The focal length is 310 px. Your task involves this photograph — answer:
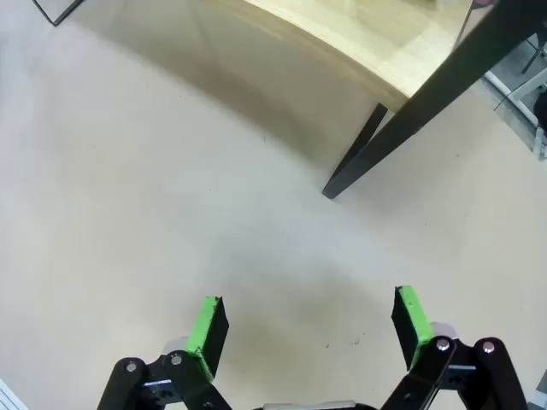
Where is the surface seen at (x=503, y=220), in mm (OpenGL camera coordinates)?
(222, -6, -235)

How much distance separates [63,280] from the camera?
0.740ft

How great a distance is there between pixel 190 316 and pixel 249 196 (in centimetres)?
10.3

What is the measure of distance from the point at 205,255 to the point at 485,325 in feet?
0.840

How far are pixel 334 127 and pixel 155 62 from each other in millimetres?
172

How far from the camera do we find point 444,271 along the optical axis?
0.755 ft

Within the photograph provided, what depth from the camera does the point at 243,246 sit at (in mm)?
232

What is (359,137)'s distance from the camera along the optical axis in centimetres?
24.1

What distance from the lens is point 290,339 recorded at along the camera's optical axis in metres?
0.224

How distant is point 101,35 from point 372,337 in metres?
0.386

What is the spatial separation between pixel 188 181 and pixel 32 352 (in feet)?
0.748

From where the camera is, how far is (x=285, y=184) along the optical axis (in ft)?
0.781

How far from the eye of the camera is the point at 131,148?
0.241 metres

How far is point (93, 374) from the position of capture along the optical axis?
0.699 ft

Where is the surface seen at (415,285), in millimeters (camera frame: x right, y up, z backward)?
(119, -58, -228)

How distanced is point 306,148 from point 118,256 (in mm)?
173

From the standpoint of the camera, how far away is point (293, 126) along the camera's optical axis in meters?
0.241

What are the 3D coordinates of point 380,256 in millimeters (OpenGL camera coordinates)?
(88, -33, -232)
